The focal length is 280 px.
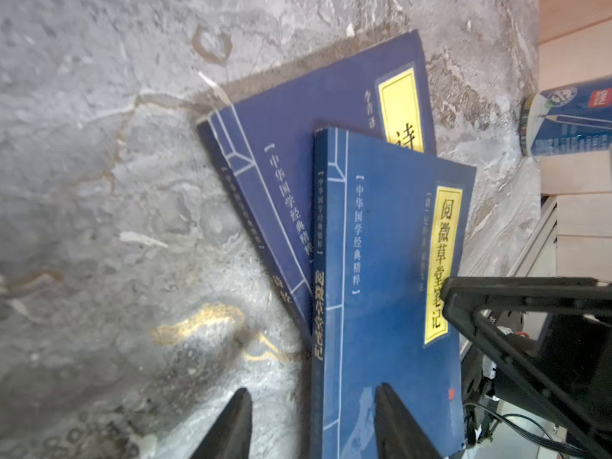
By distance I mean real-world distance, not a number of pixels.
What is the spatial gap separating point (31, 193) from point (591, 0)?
0.554 metres

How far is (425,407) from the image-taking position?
16.5 cm

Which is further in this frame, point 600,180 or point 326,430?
point 600,180

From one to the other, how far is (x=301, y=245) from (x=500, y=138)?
262 millimetres

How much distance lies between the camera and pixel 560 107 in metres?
0.274

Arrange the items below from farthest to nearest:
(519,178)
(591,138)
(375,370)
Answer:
1. (519,178)
2. (591,138)
3. (375,370)

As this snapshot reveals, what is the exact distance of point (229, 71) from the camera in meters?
0.102

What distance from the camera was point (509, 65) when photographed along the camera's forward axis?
268 mm

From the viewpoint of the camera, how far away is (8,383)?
0.072m

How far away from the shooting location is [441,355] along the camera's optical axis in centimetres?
17.4

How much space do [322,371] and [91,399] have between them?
78mm

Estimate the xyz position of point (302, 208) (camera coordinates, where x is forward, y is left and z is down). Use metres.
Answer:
(0.114, 0.001, -0.008)

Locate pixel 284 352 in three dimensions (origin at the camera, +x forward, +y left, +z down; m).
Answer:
(0.124, 0.009, 0.052)

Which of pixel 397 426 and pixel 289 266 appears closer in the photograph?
pixel 397 426

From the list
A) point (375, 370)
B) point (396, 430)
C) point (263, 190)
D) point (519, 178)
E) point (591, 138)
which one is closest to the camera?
point (396, 430)

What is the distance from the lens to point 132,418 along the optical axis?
8.9 cm

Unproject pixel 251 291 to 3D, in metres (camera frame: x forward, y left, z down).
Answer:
(0.112, 0.022, 0.023)

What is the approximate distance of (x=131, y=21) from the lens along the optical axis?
8.4cm

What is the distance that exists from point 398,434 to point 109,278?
90mm

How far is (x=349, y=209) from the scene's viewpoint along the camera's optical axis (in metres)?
0.118

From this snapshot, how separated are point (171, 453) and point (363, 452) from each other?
87 mm

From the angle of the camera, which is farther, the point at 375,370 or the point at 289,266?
the point at 375,370

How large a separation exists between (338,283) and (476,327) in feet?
0.255
